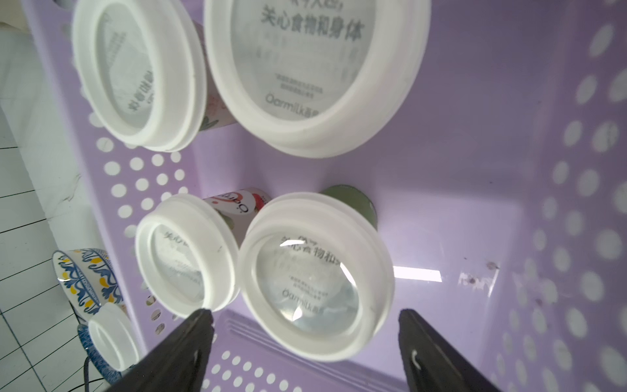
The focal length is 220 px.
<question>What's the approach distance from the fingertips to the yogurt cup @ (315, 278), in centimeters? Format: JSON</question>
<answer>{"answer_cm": 1.2}</answer>
